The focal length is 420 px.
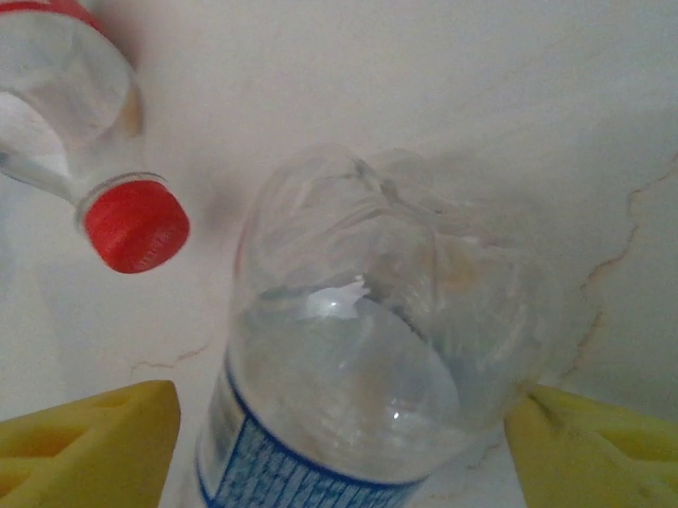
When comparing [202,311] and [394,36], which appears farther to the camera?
[202,311]

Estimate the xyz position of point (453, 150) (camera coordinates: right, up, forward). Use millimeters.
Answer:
(30, 26, 106)

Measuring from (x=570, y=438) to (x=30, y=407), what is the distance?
39.7cm

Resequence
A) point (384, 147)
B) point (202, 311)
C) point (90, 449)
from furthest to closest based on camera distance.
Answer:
1. point (202, 311)
2. point (384, 147)
3. point (90, 449)

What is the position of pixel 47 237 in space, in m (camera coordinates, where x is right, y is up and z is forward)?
(-0.179, 0.010, 0.255)

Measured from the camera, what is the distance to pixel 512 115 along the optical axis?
0.319 ft

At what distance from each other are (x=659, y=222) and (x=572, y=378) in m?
0.041

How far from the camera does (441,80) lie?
0.105 meters

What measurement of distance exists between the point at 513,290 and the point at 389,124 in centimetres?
5.5

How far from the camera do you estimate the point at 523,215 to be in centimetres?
10.0

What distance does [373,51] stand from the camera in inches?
4.50

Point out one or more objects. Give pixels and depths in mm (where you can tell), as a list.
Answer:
- red-capped bottle [132,222]: 125 mm
- clear blue-labelled bottle [360,360]

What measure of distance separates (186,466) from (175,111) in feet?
0.560

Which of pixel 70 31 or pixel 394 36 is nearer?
pixel 394 36

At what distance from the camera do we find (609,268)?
0.300 feet

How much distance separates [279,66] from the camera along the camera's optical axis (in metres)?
0.133

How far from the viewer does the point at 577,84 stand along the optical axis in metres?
0.089

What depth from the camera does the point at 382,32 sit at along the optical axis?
11.2cm
